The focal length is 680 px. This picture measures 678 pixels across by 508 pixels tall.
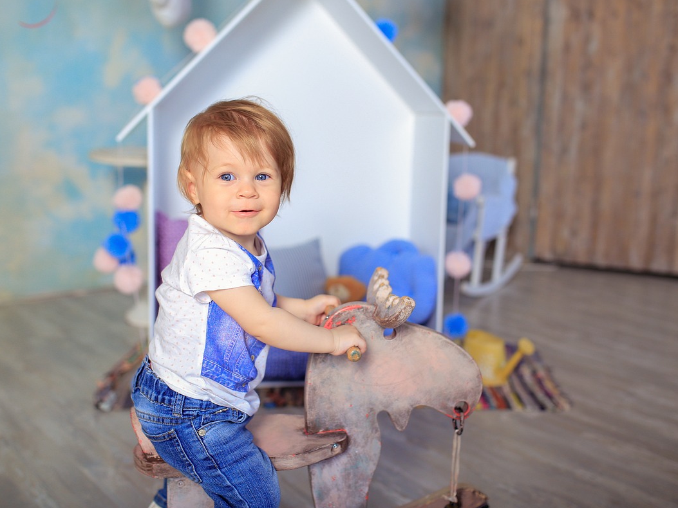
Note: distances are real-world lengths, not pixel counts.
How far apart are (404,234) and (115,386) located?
1154 millimetres

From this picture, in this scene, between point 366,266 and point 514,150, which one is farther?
point 514,150

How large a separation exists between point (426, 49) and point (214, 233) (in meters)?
3.87

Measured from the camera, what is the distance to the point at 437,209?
234 cm

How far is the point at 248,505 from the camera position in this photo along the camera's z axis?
1.13m

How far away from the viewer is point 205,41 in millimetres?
1982

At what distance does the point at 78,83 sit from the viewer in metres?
3.19

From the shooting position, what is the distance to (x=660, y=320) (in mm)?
3072

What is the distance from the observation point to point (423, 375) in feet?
4.15

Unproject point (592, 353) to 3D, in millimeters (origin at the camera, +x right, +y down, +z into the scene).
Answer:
(970, 384, 2632)

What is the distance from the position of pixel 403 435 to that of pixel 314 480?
0.75 meters

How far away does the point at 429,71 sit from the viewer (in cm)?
470

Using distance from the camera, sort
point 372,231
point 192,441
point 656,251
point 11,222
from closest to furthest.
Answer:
point 192,441, point 372,231, point 11,222, point 656,251

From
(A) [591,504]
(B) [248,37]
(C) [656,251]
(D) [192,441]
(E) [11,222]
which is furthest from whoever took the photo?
(C) [656,251]

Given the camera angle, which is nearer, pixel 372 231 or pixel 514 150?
pixel 372 231

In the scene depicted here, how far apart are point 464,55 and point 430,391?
3771mm

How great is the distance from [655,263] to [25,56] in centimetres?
347

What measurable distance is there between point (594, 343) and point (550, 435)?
909mm

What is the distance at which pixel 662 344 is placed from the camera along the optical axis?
108 inches

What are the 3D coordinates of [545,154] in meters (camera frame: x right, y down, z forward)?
(1.28, -0.62, 4.25)

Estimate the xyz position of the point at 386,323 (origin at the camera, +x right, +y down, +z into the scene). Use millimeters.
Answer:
(82, 122, 1194)

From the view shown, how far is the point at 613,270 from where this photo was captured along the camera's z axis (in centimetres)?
411

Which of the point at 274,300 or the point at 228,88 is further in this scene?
the point at 228,88
